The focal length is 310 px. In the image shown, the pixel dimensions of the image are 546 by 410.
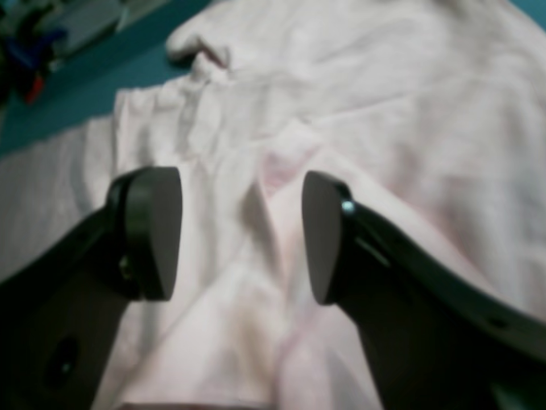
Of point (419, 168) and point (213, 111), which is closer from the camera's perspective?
point (419, 168)

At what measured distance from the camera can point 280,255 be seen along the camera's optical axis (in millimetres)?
201

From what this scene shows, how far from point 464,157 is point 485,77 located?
0.193 ft

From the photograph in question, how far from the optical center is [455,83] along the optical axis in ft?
0.68

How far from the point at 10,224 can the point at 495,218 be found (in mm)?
498

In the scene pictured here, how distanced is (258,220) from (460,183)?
12.0 cm

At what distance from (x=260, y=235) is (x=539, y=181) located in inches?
5.88

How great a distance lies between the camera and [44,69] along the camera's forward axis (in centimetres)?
57.7

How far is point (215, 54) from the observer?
34.0 centimetres

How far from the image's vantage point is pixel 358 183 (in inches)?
7.93

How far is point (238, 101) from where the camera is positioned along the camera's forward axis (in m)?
0.29

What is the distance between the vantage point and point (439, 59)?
0.22m

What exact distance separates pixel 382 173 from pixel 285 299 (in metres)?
0.10

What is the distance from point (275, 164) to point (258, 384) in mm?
143

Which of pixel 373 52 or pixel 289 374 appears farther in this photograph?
pixel 373 52

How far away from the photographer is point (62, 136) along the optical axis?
1.366ft

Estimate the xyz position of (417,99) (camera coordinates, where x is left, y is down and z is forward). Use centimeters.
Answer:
(-9.3, -6.9, 21.3)

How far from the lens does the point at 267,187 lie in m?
0.23

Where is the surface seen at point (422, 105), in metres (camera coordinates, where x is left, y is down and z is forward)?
(-0.094, -0.064, 0.210)

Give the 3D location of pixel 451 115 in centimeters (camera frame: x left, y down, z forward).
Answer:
(-10.6, -5.4, 19.8)

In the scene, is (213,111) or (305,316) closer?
(305,316)
